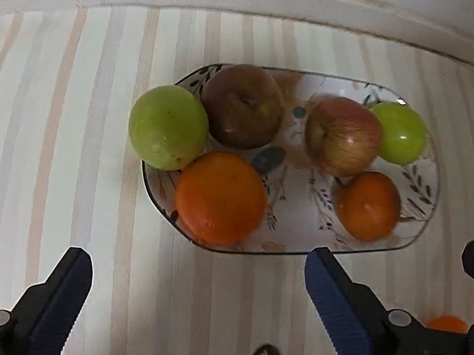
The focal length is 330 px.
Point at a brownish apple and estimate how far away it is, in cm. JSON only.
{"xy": [243, 101], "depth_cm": 22.7}
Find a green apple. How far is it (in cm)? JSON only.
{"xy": [168, 123], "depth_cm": 20.7}
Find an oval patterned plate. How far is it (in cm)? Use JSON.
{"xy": [300, 222], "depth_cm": 26.0}
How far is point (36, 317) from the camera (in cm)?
7.3
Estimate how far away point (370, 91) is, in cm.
28.5
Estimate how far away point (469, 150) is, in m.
0.30
